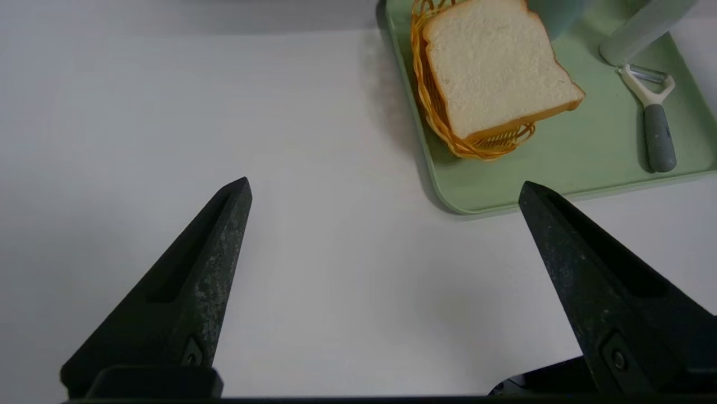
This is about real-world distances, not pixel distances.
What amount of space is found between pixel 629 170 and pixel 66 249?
21.23 inches

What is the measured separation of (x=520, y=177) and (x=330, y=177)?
19.3 centimetres

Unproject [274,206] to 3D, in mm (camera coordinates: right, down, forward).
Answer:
(-72, 1, 310)

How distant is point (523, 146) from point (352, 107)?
7.20 inches

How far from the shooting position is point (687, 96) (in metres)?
0.444

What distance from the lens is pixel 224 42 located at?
0.351 meters

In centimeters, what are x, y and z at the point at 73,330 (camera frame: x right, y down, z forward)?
(-20.5, 9.1, 25.6)

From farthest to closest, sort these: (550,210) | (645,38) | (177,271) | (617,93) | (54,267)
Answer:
(617,93), (645,38), (54,267), (550,210), (177,271)

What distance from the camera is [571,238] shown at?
97mm

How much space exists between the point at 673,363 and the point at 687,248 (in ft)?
1.390

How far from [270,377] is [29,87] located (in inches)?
12.38

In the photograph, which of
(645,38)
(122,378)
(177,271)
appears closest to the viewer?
(122,378)

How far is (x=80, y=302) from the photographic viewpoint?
262 millimetres

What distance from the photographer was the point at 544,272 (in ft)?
1.105

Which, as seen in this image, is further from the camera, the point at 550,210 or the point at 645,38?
the point at 645,38

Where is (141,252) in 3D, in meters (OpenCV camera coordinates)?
(-0.169, 0.038, 0.280)

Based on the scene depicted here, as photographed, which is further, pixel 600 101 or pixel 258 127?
pixel 600 101

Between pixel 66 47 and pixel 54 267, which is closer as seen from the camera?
pixel 54 267

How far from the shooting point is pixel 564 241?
0.328ft

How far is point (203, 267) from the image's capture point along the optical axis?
0.084 metres

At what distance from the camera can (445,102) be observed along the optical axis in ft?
1.045

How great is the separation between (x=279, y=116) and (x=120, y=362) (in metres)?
0.297

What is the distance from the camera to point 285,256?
29.9cm
